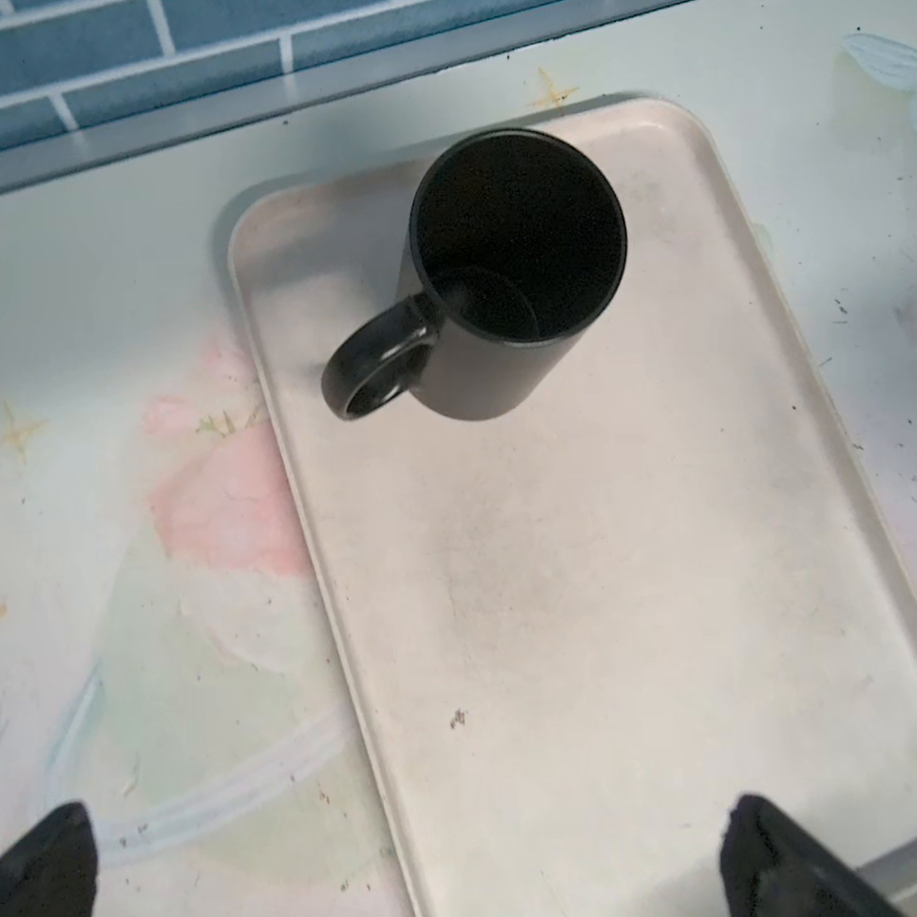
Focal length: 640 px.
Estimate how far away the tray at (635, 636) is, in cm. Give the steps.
True size: about 27.6 cm
Opposite edges: (330, 618), (854, 464)
Apparent size = sqrt((854 - 330)^2 + (618 - 464)^2) = 546 px
Depth = focal length * true size / apparent size = 640 * 27.6 / 546 = 32.4 cm
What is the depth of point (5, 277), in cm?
31.8
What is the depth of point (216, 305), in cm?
32.4
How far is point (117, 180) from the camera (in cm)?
33.3
